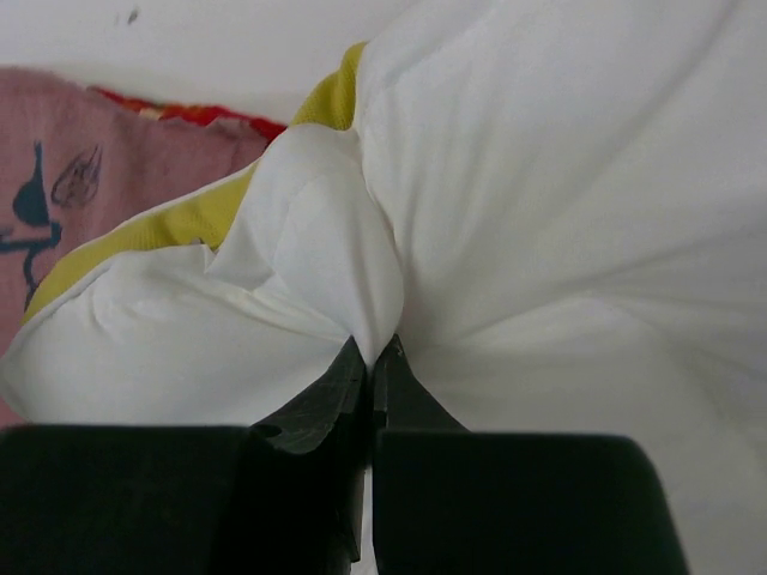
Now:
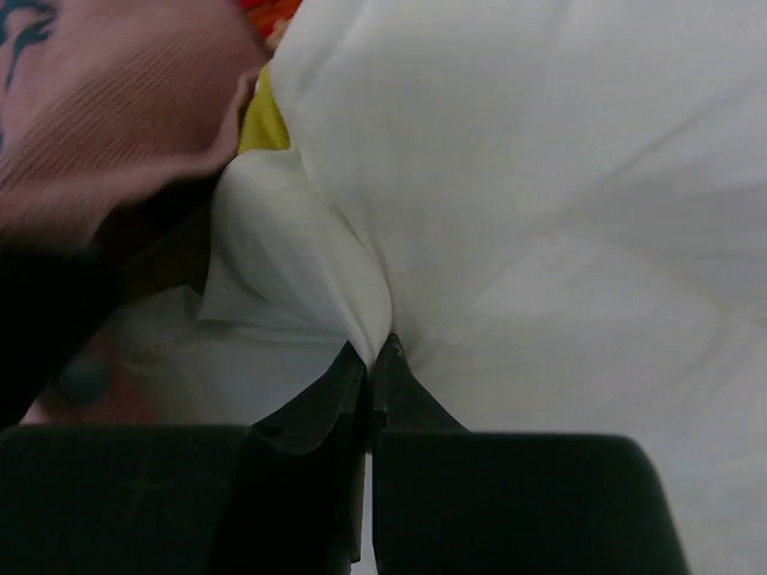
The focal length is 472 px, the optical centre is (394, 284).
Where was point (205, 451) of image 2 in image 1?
on the gripper
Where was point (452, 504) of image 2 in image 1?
on the gripper
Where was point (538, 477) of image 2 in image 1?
on the gripper
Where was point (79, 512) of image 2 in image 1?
on the gripper
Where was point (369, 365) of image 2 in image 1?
on the gripper
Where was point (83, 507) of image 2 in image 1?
on the gripper
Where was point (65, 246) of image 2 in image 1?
moved
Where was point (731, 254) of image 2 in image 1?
hidden
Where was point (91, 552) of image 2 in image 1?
on the gripper
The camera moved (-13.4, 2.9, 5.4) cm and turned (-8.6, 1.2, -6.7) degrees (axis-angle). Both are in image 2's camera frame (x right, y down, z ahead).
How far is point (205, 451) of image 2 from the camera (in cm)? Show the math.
In image 1: it moves with the camera, so can't triangulate
Depth ≈ 3.3 cm
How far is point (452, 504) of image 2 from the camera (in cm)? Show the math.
In image 1: it moves with the camera, so can't triangulate
Depth ≈ 3.0 cm
